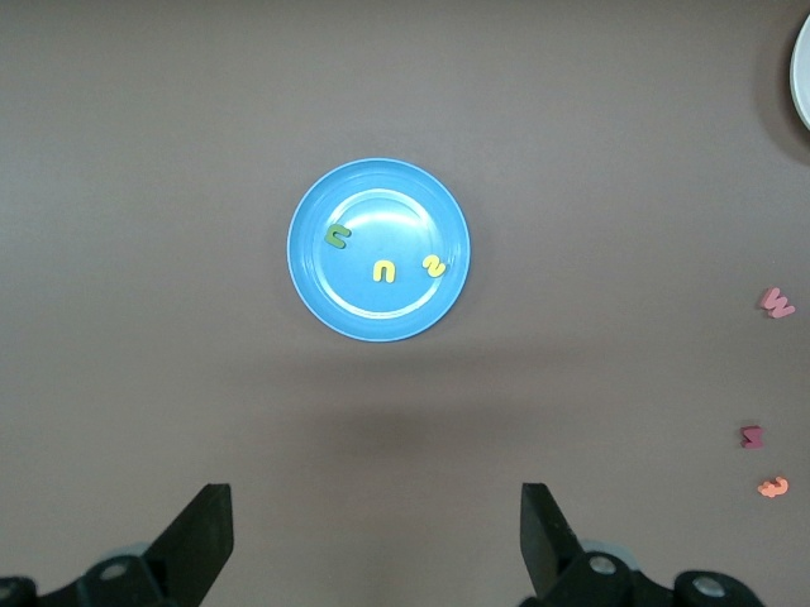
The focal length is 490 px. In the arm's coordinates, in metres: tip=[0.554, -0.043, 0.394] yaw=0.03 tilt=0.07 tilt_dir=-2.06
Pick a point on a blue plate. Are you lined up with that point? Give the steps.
Blue plate: at (329, 297)
Where the gripper would land: (411, 313)
Error right in the image ~ -0.091 m
Error up in the image ~ 0.020 m
Image right, in the arm's axes = (cos(yaw), sin(yaw)) = (cos(0.03), sin(0.03)) = (1.000, 0.030)
Image up, in the arm's axes = (-sin(yaw), cos(yaw)) = (-0.030, 1.000)
Move = error right * image right + error up * image up = -0.091 * (1.000, 0.030) + 0.020 * (-0.030, 1.000) = (-0.092, 0.017) m
Goal = tip + move = (0.554, -0.043) + (-0.092, 0.017) = (0.462, -0.026) m
Length of the move = sqrt((-0.092)**2 + 0.017**2) = 0.094 m
Lined up (within 0.02 m)? 0.094 >= 0.02, so no
